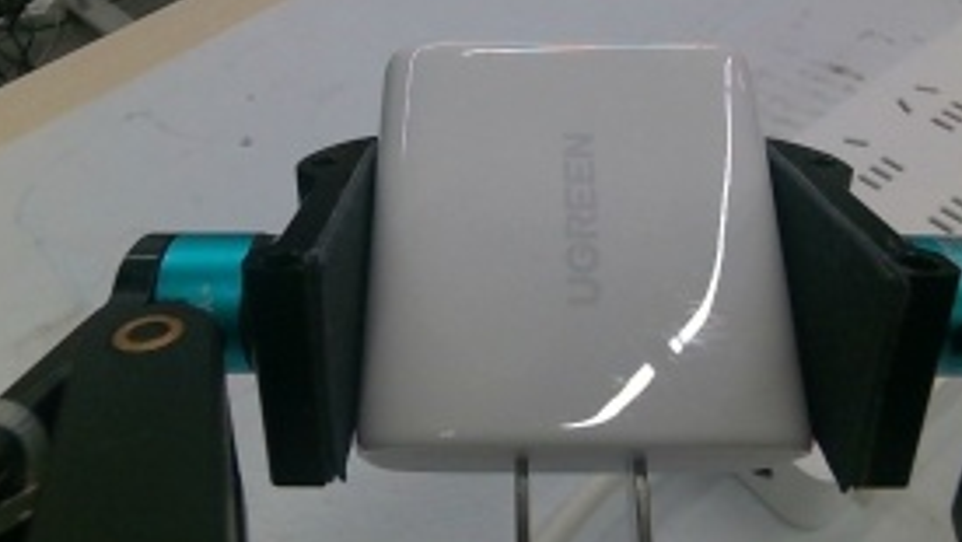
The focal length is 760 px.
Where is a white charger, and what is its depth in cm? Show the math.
Location: (582, 340)
Edge pixels: (372, 258), (781, 258)
Size in the image = 781 − 372 = 409 px
True size ≈ 4.1 cm
Distance = focal length × true size / size in the image = 760 × 4.1 / 409 = 7.6 cm
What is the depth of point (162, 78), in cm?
38.5
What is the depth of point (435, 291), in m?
0.074
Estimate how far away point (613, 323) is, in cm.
7.3
